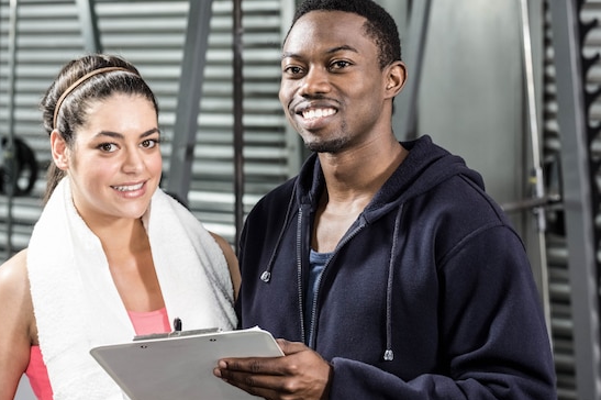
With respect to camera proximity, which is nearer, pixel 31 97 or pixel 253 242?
pixel 253 242

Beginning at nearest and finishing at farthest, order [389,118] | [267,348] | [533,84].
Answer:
[267,348], [389,118], [533,84]

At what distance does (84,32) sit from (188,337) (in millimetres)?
3049

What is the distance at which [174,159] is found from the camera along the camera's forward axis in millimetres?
3855

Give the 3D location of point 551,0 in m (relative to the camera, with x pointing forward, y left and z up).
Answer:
(3.70, -0.83, 0.66)

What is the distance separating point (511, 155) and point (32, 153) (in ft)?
6.30

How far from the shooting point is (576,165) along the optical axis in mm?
3717

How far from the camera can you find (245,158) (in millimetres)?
4446

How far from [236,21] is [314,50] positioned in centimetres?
150

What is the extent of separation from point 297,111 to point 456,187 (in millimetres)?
293

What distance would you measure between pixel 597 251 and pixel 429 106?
3.15 feet

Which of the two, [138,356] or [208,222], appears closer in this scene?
[138,356]

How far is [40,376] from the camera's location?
2018 millimetres

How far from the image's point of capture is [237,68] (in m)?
3.32

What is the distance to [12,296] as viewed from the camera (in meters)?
2.00

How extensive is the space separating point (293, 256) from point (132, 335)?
330 mm

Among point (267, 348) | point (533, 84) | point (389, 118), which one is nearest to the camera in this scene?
point (267, 348)

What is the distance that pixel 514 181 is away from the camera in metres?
4.58

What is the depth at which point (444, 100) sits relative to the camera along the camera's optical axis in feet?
14.7

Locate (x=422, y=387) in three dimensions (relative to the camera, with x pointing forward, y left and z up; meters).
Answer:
(1.71, -0.19, -0.29)

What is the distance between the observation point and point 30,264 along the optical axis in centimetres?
203

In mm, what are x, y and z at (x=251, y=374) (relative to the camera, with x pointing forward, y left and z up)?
(1669, 74, -259)

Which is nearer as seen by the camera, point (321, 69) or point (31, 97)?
point (321, 69)
